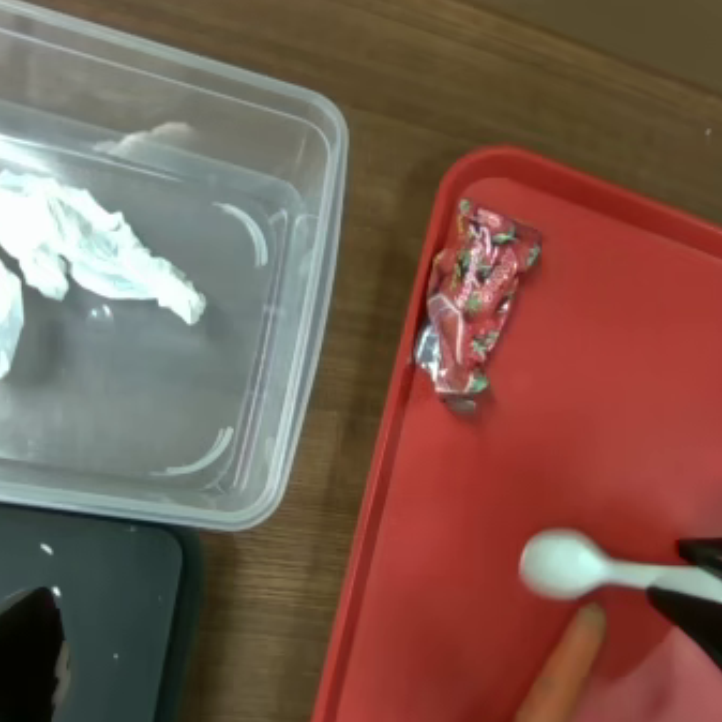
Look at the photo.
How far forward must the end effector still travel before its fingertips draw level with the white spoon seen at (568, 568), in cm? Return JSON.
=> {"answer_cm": 23.0}
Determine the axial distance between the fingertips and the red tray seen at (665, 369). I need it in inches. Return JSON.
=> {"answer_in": 13.0}
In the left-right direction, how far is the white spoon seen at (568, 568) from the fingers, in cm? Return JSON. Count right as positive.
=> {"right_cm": 9.1}
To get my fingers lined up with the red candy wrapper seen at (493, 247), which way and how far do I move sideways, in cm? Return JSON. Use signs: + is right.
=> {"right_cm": 5.1}
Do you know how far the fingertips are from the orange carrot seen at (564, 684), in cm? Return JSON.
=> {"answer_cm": 31.4}
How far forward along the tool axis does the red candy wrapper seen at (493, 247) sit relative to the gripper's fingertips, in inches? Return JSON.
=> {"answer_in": 12.8}
